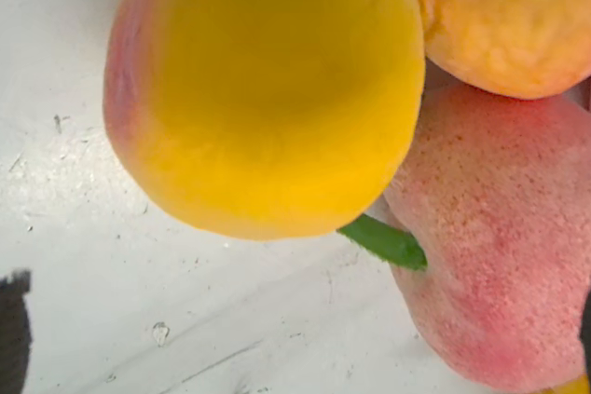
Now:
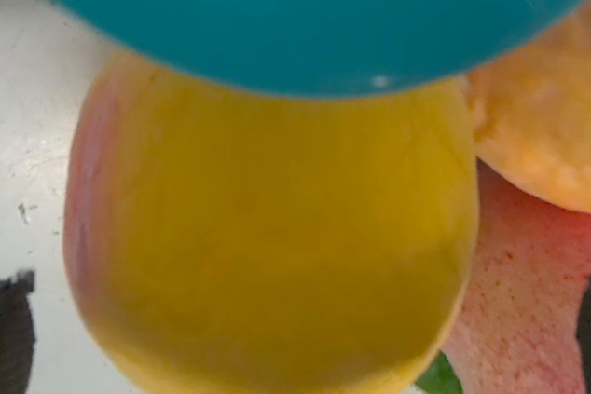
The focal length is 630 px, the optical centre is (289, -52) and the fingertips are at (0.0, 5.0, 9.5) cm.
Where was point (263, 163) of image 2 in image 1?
[264, 10]
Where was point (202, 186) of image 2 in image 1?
[219, 30]
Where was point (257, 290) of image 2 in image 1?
[260, 102]
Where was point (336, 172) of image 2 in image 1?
[316, 18]
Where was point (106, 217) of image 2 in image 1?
[146, 63]
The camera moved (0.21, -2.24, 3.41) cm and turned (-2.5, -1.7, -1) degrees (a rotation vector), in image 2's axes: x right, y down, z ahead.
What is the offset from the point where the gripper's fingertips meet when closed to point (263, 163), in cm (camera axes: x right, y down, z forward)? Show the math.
In image 1: (264, 10)
Lens distortion: small
Corrected for the turn = (264, 10) rotated by (2.5, 1.7, 1) degrees = (282, -18)
Disparity in y = -18 - 163 = -181 px
Pixels from centre = -18 - (-52) = 34 px
Depth = (focal length · move down - pixels from centre · move ahead) / disparity = (630 · (-2.24) - 34 · 3.41) / (-181) = (-1411.2 - 115.94) / (-181) = -1527.14 / (-181) = 8.4 cm
Right of the camera ≈ -0.3 cm
Down from the camera ≈ 2.7 cm
From the fingertips = (right, down, depth) - fingertips = (-0.3, 2.7, 8.4) - (0.0, 5.0, 9.5) = (-0.3, -2.3, -1.1) cm
Between the fingers? no
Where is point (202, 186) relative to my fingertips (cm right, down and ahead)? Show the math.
In image 1: (219, 30)
Lens distortion: small
Corrected for the turn = (219, 30) rotated by (2.5, 1.7, 1) degrees = (237, 1)
Disparity in y = 1 - 186 = -185 px
Pixels from centre = 1 - (-52) = 53 px
Depth = (focal length · move down - pixels from centre · move ahead) / disparity = (630 · (-2.24) - 53 · 3.41) / (-185) = (-1411.2 - 180.73) / (-185) = -1591.93 / (-185) = 8.6 cm
Right of the camera ≈ -1.2 cm
Down from the camera ≈ 3.0 cm
From the fingertips = (right, down, depth) - fingertips = (-1.2, 3.0, 8.6) - (0.0, 5.0, 9.5) = (-1.2, -2.0, -0.9) cm
Between the fingers? no
